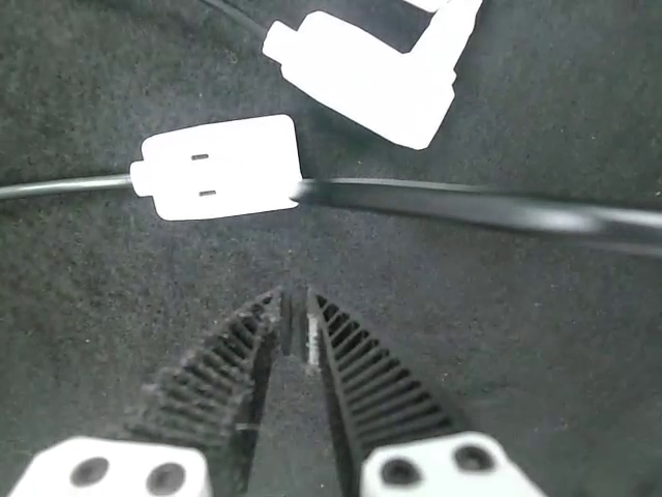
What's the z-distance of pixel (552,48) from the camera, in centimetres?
About 15.6cm
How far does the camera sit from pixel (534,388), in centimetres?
About 20.0cm
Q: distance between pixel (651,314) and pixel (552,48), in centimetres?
About 11.3cm
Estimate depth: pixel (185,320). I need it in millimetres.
About 188mm
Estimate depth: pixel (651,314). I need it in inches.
About 7.4in
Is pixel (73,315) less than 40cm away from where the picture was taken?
Yes
